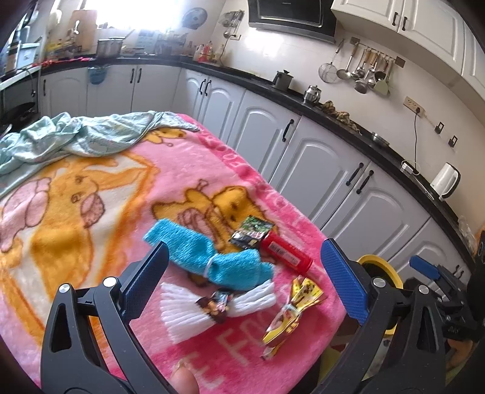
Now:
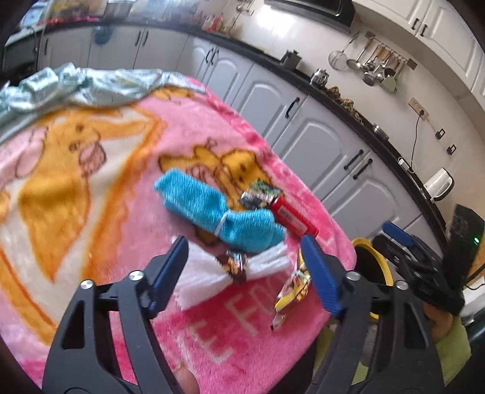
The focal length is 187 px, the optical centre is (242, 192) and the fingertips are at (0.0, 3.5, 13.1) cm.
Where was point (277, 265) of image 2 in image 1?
[263, 302]
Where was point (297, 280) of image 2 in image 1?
[288, 313]
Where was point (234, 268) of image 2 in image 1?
[214, 310]
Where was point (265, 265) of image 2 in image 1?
[250, 303]
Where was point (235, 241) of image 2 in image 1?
[222, 282]
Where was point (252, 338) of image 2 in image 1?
[244, 368]
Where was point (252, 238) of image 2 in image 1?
[238, 278]
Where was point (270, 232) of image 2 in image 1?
[256, 271]
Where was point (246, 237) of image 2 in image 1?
[232, 278]
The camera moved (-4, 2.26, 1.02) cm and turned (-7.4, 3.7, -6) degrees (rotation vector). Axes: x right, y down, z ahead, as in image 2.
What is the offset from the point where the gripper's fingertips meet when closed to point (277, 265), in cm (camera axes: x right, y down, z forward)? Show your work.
Match in image 1: (263, 302)
Lens distortion: large, but it has little effect on this depth
Corrected for the turn = (263, 302) rotated by (7.4, -3.7, 6) degrees = (240, 272)
Parallax in x = 240 - 277 = -37 px
Pixels from centre = 240 - 242 = -2 px
Depth = (focal length · move right - pixels from centre · move ahead) / parallax = (187 · (-4) - (-2) · 1.02) / (-37) = (-748 - (-2.04)) / (-37) = -745.96 / (-37) = 20.2 cm
Right of the camera ≈ 4.0 cm
Down from the camera ≈ 8.4 cm
Offset = (right, down, depth) - fingertips = (4.0, 8.4, 20.2) - (0.0, 3.5, 13.1) = (4.0, 4.9, 7.1) cm
Between the fingers? no
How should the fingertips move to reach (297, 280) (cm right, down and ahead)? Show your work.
Match in image 1: (288, 313)
Lens distortion: large, but it has little effect on this depth
Corrected for the turn = (288, 313) rotated by (7.4, -3.7, 6) degrees = (262, 283)
Parallax in x = 262 - 297 = -35 px
Pixels from centre = 262 - 242 = 20 px
Depth = (focal length · move right - pixels from centre · move ahead) / parallax = (187 · (-4) - 20 · 1.02) / (-35) = (-748 - 20.4) / (-35) = -768.4 / (-35) = 22.0 cm
Right of the camera ≈ 7.3 cm
Down from the camera ≈ 11.6 cm
Offset = (right, down, depth) - fingertips = (7.3, 11.6, 22.0) - (0.0, 3.5, 13.1) = (7.3, 8.1, 8.9) cm
Between the fingers? no
